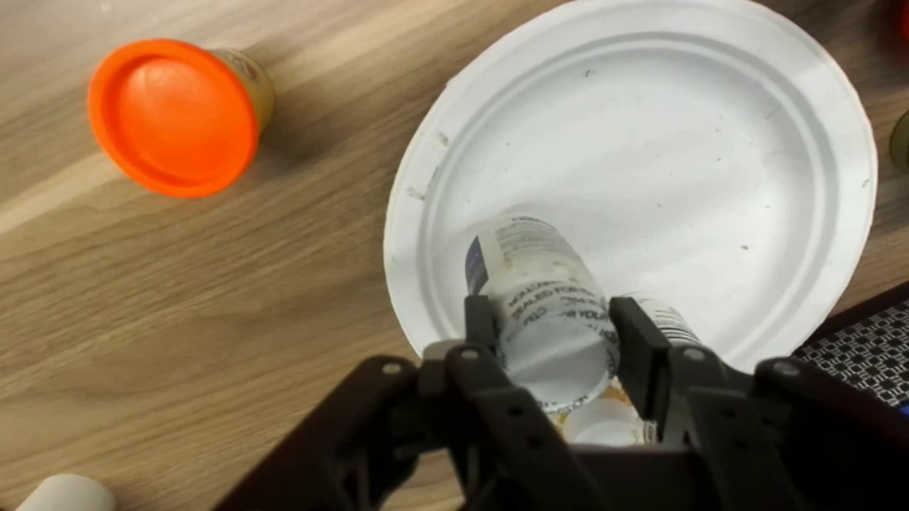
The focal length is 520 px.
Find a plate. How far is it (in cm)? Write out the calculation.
Pixel: (681, 135)
Endpoints: (399, 167), (876, 192)
Size in the image = sqrt((876 - 399)**2 + (192 - 167)**2) = 478 px
Real size ~ 20.4 cm
Distance = focal length * real size / size in the image = 520 * 20.4 / 478 = 22.2 cm
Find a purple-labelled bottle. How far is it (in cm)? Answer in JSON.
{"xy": [537, 277], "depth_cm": 16.3}
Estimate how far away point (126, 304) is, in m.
0.260
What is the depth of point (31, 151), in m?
0.225
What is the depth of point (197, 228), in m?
0.244
